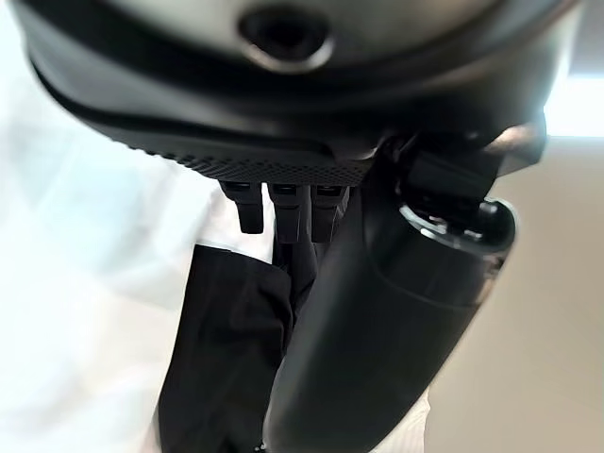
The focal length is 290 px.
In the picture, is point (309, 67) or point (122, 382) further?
point (122, 382)

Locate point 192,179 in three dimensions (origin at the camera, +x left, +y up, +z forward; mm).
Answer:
(75, 35, 173)

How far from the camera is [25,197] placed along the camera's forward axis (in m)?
0.115

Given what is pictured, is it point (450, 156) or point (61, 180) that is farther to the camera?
point (61, 180)

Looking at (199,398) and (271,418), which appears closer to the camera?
(271,418)

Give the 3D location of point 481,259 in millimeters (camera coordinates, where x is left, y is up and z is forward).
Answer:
(-36, -5, 62)

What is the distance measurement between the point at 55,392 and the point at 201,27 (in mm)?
161

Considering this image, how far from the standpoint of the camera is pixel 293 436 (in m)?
0.095

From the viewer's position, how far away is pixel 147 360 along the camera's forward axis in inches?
6.25

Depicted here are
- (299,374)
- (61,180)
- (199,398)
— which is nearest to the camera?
(299,374)

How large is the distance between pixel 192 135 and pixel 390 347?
69mm

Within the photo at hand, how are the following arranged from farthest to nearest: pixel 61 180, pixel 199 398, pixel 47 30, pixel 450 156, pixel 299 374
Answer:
pixel 199 398
pixel 61 180
pixel 299 374
pixel 450 156
pixel 47 30

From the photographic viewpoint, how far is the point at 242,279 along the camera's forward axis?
21.1 centimetres

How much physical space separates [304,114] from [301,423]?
0.091m

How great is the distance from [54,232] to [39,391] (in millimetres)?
68

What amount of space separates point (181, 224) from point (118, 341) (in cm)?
6.8

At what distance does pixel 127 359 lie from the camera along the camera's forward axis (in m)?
0.149

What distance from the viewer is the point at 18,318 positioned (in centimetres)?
11.4

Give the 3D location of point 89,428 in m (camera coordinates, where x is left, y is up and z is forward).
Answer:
(0.109, -0.092, 0.136)

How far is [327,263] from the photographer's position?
81 mm

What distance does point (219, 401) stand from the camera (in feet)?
0.678

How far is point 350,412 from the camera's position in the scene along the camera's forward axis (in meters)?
0.087

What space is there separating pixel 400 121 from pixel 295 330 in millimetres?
72
